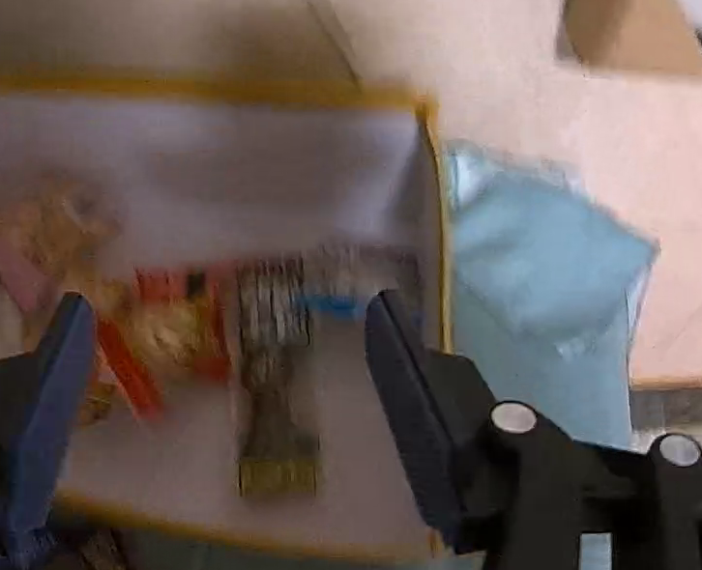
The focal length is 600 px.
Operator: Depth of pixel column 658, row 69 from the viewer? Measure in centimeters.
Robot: 30.0
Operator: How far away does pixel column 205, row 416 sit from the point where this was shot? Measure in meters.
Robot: 0.329
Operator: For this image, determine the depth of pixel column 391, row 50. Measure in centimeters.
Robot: 36.9
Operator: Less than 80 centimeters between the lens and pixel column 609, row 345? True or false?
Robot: True
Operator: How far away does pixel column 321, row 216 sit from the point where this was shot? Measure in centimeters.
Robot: 39.6
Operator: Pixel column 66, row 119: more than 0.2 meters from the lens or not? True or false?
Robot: True
